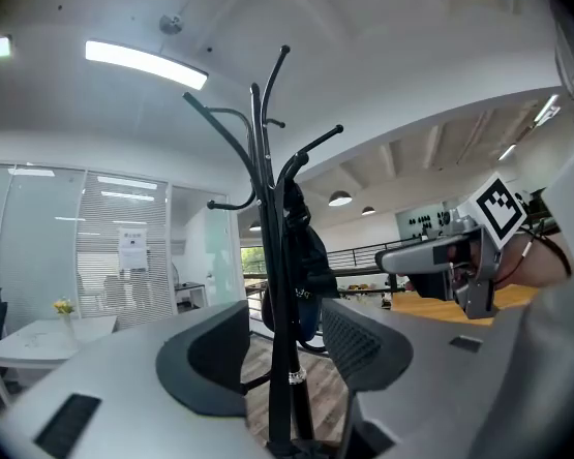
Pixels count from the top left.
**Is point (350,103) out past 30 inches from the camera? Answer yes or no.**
yes

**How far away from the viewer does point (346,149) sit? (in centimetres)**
about 142.9 centimetres

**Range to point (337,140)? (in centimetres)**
about 150.0 centimetres

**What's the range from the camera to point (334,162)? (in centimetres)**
about 162.1 centimetres

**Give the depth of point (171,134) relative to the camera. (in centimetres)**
about 181.7 centimetres

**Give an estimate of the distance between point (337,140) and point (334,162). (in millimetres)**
about 253 millimetres

